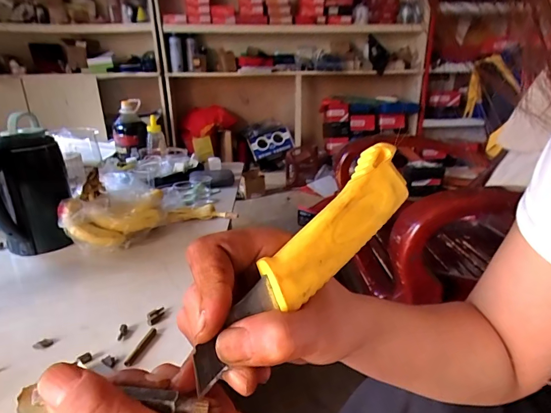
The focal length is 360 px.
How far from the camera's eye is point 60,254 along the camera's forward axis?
0.777 m

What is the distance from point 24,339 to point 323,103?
2237 mm

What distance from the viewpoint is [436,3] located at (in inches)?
90.92

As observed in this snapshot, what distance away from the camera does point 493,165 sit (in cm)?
125.4

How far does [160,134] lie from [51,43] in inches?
58.16

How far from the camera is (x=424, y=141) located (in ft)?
8.864

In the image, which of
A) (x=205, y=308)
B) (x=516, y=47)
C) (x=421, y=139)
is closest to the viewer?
(x=205, y=308)

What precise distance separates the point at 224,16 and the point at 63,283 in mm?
1882

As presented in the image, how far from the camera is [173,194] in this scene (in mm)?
971

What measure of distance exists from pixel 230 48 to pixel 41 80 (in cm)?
116.6

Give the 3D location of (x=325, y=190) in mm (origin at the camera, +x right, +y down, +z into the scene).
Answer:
(257, -82, 1857)

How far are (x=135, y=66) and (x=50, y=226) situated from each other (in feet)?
5.590

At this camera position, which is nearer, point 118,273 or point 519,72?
point 118,273

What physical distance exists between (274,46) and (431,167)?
1.296 meters

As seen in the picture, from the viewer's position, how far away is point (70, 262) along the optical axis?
75.4 centimetres

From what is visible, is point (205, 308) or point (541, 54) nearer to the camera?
point (205, 308)

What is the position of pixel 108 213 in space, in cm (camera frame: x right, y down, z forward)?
(-34.8, 1.5, 75.2)

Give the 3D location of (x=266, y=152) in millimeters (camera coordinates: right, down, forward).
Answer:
(-66, -381, 2524)

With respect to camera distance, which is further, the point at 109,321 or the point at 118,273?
the point at 118,273

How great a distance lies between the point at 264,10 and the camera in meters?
2.153

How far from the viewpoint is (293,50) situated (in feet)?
7.700

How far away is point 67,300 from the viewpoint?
0.621 m

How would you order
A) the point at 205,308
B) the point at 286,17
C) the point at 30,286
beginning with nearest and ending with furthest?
the point at 205,308 → the point at 30,286 → the point at 286,17
